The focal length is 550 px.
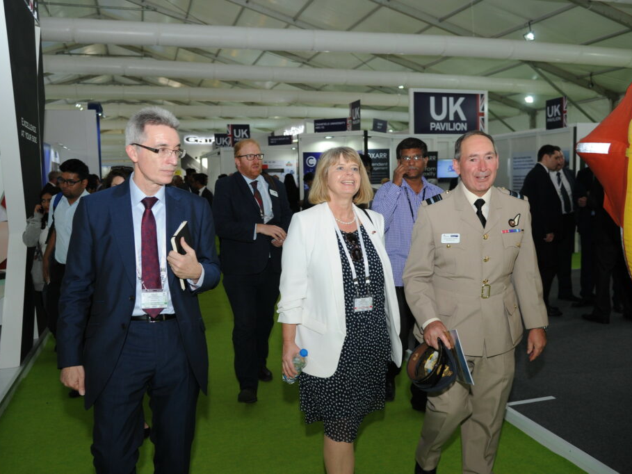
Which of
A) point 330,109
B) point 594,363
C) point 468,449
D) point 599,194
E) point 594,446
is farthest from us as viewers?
point 330,109

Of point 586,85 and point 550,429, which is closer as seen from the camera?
point 550,429

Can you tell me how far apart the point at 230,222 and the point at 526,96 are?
17.3 m

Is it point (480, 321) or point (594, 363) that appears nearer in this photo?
point (480, 321)

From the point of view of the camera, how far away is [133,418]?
2022 millimetres

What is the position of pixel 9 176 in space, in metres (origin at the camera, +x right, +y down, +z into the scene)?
(-2.42, -0.48, 4.35)

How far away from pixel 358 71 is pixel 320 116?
684 cm

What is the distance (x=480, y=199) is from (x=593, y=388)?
2260 millimetres

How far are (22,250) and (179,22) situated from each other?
12.5m

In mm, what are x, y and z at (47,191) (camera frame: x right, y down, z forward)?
(-2559, -434, 5247)

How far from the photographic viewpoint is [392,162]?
12760 millimetres

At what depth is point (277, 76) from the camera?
51.6 ft

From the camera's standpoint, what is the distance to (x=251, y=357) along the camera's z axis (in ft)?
12.4

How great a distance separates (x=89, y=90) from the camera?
60.5ft

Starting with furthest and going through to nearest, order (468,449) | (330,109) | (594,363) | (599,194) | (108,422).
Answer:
1. (330,109)
2. (599,194)
3. (594,363)
4. (468,449)
5. (108,422)

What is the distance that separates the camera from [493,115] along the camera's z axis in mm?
21696

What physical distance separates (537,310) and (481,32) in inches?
507

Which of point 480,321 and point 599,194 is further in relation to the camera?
point 599,194

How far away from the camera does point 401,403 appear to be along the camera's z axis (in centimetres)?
379

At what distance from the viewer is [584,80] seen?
1678 cm

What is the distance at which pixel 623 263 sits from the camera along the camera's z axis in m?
5.64

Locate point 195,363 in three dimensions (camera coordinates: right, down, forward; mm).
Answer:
(-446, 471, 2044)

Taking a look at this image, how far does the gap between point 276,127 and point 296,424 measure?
2385 cm
